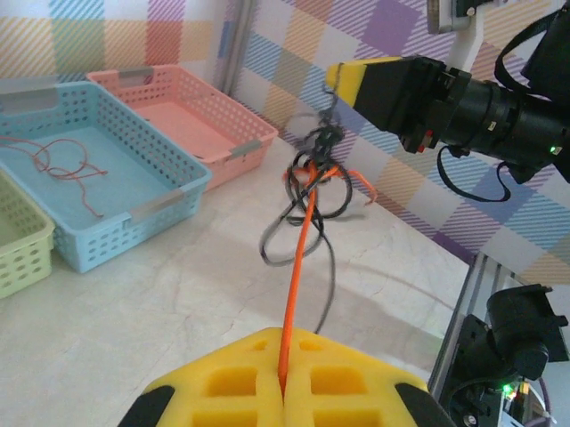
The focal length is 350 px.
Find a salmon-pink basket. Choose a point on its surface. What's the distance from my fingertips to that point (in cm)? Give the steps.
Where the fingertips would meet: pixel (282, 346), depth ≈ 9.3 cm
Salmon-pink basket: pixel (210, 124), depth ≈ 74.8 cm
Ahead = object depth - fingertip depth = 74.8 - 9.3 = 65.5 cm
Right of the fingertips ≈ -14.9 cm
Down from the fingertips ≈ -22.7 cm
Straight-line distance = √(ahead² + right² + down²) = √(65.5² + (-14.9)² + (-22.7)²) = 70.9 cm
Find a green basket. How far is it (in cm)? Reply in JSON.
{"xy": [34, 244], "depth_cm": 34.9}
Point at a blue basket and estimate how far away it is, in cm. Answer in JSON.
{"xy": [151, 189], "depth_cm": 55.1}
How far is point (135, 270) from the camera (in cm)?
44.2
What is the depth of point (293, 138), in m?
0.90
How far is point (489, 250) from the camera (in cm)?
72.4
